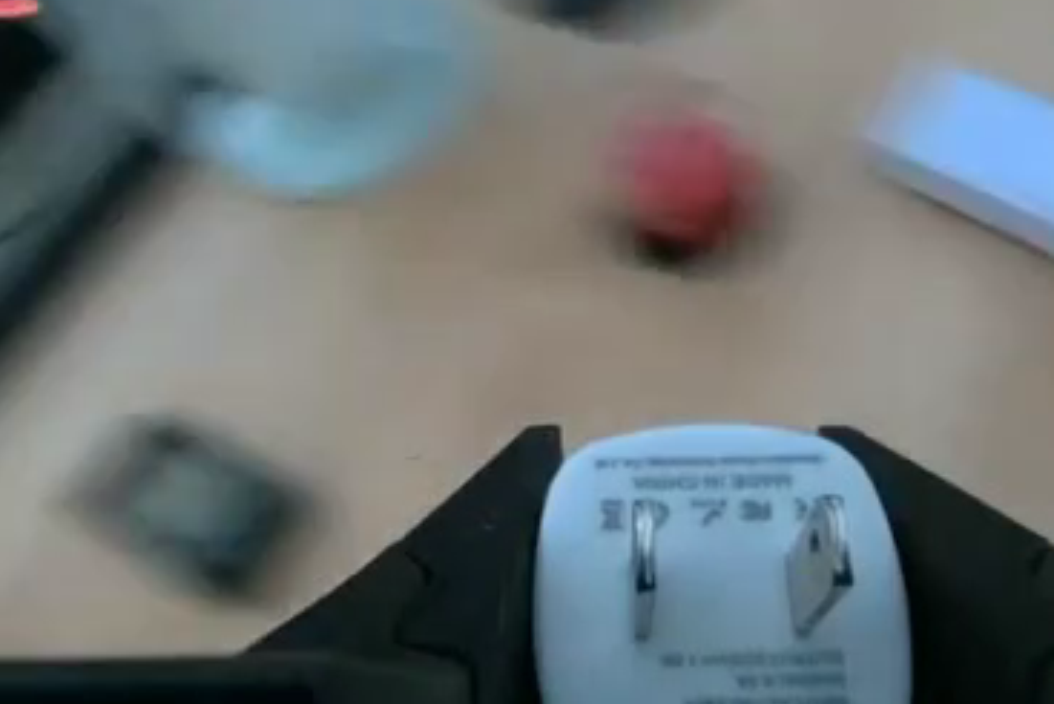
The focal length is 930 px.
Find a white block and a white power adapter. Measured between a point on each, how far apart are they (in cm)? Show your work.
White block: at (1043, 170), depth ≈ 22.2 cm
White power adapter: at (719, 627), depth ≈ 7.3 cm
Gap in the image plane ≈ 11.3 cm
Depth gap = 22.2 - 7.3 = 14.9 cm
Straight-line distance = √(gap in the image plane² + depth gap²) = √(11.3² + 14.9²) = 18.7 cm
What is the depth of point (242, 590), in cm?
24.4
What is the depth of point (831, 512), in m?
0.075
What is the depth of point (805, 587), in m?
0.073
